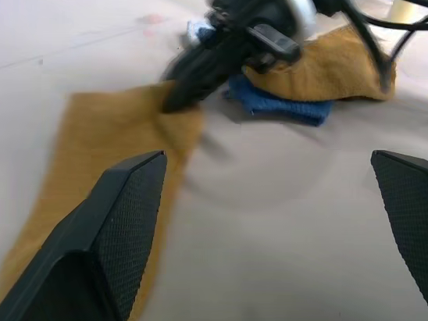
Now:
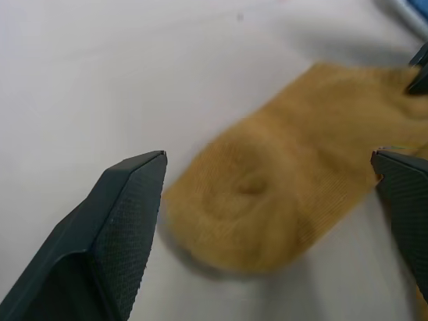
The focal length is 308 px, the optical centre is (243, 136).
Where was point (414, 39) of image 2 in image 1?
hidden
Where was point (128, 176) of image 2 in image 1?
on the gripper
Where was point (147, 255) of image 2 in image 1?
on the gripper
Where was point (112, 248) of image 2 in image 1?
on the gripper
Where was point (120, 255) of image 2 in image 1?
on the gripper
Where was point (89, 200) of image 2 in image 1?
on the gripper
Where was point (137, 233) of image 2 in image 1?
on the gripper
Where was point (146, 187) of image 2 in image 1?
on the gripper
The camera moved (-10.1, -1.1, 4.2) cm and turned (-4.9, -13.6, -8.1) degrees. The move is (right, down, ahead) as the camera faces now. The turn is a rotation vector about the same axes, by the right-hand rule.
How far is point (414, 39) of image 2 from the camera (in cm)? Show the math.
Same point in image 1: hidden, so can't triangulate
Depth ~ 27.1 cm
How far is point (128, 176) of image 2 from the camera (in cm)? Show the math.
Same point in image 1: it moves with the camera, so can't triangulate
Depth ~ 7.3 cm
